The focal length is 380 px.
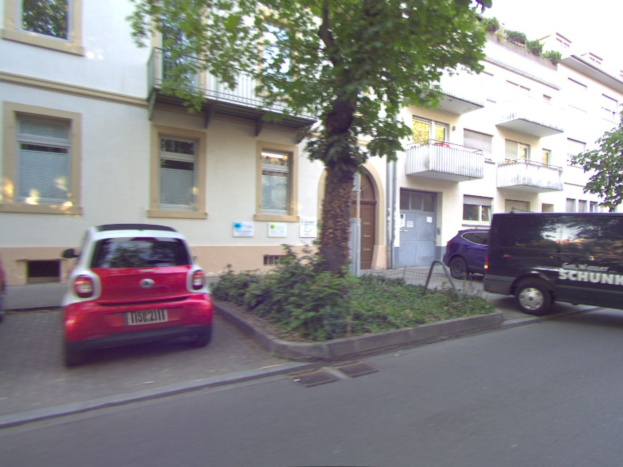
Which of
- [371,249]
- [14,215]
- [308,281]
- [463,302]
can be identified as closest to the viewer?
[308,281]

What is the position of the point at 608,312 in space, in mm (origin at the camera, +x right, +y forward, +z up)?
(6183, 7591, -1581)

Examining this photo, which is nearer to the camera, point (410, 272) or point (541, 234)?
point (541, 234)

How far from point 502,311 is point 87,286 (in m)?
6.93

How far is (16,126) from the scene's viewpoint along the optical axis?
8.92 m

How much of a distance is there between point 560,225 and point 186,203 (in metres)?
8.94

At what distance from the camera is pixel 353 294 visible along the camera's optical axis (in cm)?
788

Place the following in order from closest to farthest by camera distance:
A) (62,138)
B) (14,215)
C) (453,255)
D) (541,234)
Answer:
(541,234)
(14,215)
(62,138)
(453,255)

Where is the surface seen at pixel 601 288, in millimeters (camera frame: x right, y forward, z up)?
(5193, 6539, -954)

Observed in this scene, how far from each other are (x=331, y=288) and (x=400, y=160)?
9.80 m

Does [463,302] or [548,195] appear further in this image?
[548,195]

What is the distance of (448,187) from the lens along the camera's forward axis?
15.7 metres

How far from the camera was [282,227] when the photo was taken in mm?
11915

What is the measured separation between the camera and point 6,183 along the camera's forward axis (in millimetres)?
8677

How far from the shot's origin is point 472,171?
14.6m

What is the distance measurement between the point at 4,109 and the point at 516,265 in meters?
11.2

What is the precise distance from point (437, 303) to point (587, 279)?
111 inches

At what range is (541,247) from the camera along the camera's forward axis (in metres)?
7.22

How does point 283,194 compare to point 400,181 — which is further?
point 400,181

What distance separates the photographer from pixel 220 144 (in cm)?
1092

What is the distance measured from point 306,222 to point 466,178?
8.19 meters

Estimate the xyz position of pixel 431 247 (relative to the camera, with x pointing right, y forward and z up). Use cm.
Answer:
(498, 1560, -56)

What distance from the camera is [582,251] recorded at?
677 cm
